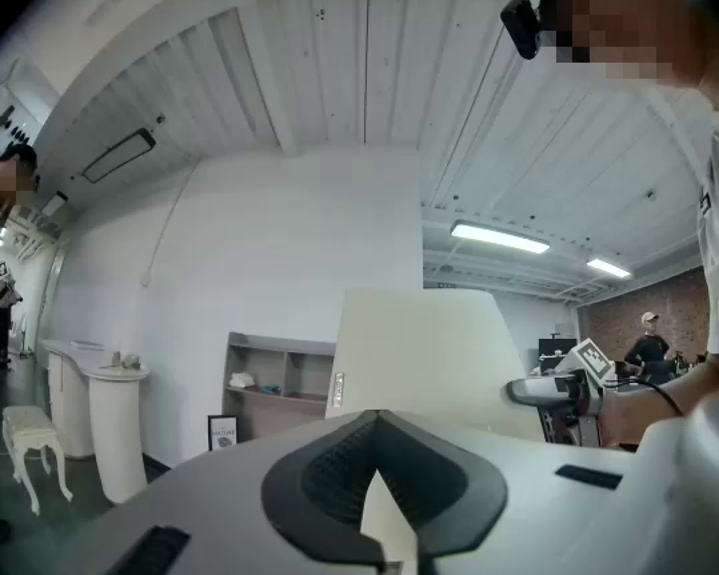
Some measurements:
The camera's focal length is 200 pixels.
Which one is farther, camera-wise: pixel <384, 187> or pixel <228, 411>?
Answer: pixel <384, 187>
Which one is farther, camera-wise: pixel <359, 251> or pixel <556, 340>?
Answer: pixel <556, 340>
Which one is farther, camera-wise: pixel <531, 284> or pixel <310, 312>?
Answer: pixel <531, 284>
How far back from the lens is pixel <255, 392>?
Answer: approximately 817 millimeters
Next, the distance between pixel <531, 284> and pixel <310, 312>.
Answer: approximately 4775 millimeters
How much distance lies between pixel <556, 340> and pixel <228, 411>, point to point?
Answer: approximately 5502 millimeters
